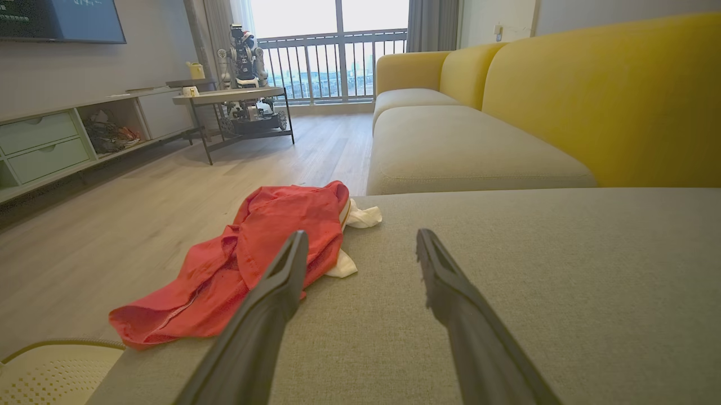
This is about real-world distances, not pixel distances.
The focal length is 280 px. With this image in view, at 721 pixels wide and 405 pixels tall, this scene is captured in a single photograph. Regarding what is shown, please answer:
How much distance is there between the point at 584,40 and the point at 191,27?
2901mm

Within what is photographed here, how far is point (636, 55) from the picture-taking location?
0.55m

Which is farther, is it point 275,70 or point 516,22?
point 275,70

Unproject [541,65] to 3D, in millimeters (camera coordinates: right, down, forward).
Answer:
(596, -418, 879)

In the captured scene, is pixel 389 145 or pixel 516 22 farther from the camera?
pixel 516 22

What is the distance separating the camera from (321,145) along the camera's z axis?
2.01 m

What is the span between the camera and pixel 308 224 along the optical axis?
1.063ft

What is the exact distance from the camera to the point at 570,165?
657mm

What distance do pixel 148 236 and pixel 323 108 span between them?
2.40 m

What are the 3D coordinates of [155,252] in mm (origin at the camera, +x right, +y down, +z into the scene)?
(-732, 212, 973)

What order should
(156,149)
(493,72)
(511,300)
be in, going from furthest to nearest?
(156,149) → (493,72) → (511,300)

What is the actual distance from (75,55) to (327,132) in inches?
66.07

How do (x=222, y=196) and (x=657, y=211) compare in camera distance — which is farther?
(x=222, y=196)

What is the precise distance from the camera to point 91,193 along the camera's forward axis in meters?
1.49

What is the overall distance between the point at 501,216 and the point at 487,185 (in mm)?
307

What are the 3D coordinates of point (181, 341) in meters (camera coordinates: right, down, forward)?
(-0.167, 0.141, 0.254)

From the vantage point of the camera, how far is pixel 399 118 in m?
1.19

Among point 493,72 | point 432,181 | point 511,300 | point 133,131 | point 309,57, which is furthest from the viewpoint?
point 309,57

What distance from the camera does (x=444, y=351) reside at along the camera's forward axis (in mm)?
223

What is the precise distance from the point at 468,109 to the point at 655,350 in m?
1.21

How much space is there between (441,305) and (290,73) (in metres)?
3.40

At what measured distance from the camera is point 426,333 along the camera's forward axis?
0.780 ft

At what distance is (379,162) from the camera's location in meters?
0.77
